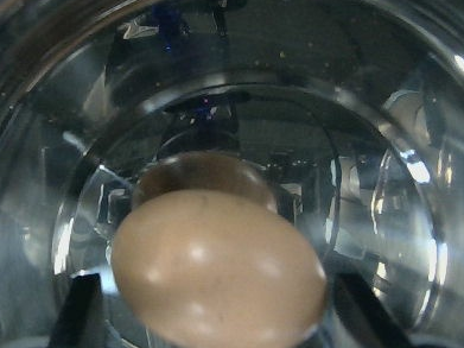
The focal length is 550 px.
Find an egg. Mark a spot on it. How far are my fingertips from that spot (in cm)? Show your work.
Where the fingertips would meet: at (216, 300), depth ≈ 16.0 cm
Egg: at (218, 273), depth ≈ 13.3 cm
Ahead = object depth - fingertip depth = 13.3 - 16.0 = -2.7 cm
Right of the fingertips ≈ -0.1 cm
Down from the fingertips ≈ -1.6 cm
Straight-line distance = sqrt(ahead^2 + right^2 + down^2) = sqrt((-2.7)^2 + (-0.1)^2 + (-1.6)^2) = 3.1 cm
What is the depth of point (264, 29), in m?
0.17
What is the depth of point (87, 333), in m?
0.13
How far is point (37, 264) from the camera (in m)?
0.18
